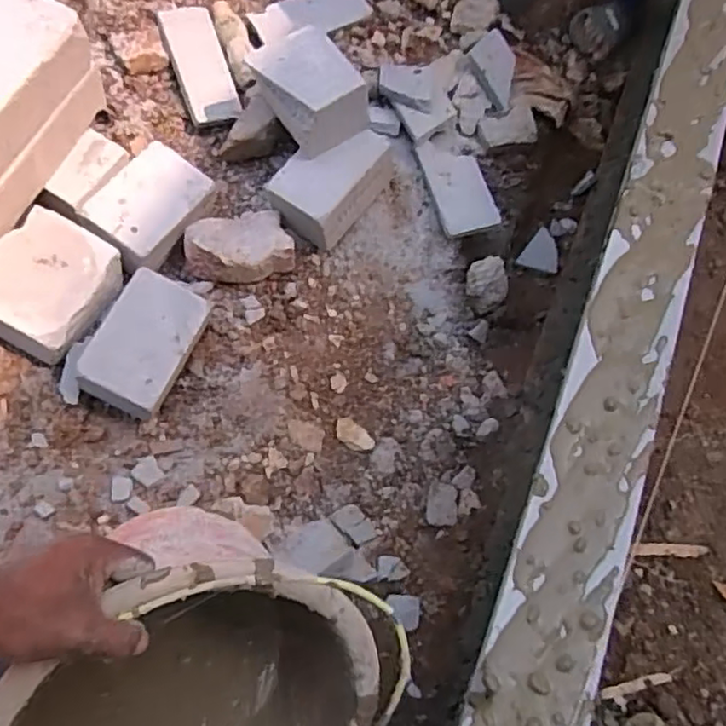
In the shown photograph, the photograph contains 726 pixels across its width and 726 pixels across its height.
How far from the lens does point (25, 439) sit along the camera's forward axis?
1.09 meters

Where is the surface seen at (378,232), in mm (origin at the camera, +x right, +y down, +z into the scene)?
(31, -254, 1286)

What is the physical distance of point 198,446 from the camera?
1.11m

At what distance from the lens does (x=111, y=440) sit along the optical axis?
1.10 metres

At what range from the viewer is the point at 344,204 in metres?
1.19

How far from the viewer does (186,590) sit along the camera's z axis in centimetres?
45.6

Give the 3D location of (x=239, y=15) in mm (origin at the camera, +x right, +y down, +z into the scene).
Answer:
(-259, -730, 1391)

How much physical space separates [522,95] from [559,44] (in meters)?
0.33

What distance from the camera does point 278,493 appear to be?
108.2 centimetres

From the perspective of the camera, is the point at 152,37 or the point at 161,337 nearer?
the point at 161,337

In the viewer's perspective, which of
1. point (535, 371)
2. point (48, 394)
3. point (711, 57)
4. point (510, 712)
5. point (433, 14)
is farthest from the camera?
point (433, 14)

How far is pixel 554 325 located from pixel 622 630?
53.7 centimetres

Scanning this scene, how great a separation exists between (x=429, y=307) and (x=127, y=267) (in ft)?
1.79

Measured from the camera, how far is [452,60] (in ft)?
4.66

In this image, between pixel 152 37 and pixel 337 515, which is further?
pixel 152 37

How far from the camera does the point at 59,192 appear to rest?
1151mm

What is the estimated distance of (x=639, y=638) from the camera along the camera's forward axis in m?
1.00

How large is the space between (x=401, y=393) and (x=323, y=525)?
27.3cm

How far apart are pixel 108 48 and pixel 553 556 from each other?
1222 millimetres

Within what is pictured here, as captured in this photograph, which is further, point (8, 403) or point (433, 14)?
point (433, 14)

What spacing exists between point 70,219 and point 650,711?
1181mm

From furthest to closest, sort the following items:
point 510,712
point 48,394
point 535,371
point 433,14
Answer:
point 433,14 > point 535,371 > point 48,394 > point 510,712

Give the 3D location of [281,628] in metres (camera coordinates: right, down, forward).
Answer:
(-0.082, 0.269, 0.670)
